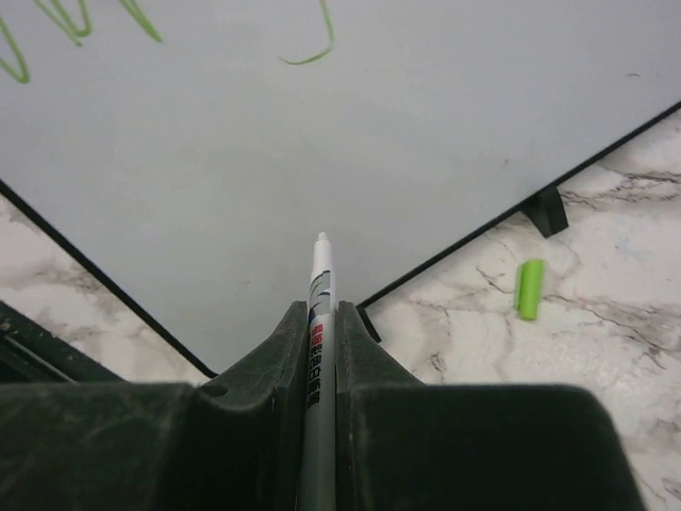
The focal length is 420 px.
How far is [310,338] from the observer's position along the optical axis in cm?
12.3

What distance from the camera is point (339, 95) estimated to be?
23.3 cm

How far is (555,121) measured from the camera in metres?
0.271

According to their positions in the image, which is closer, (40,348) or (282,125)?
(282,125)

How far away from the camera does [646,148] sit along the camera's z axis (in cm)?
30.4

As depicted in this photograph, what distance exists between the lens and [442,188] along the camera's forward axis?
27.2 cm

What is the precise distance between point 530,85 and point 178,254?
23.9cm

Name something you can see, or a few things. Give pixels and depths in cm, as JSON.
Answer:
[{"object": "slim cylindrical marker", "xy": [320, 268], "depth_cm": 16.1}]

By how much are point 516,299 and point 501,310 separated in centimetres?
1.3

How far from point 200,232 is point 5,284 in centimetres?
29.4

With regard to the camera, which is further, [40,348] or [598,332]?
[40,348]

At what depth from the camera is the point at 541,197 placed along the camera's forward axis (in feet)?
0.900

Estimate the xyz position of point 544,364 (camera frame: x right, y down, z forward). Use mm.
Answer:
(135, 72, 279)

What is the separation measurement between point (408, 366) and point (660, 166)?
232mm

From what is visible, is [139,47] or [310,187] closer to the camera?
[139,47]

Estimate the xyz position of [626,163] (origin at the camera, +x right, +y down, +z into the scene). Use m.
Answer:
(0.208, -0.069, 0.304)

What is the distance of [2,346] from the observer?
392 mm

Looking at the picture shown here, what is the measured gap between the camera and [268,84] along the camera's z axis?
222mm
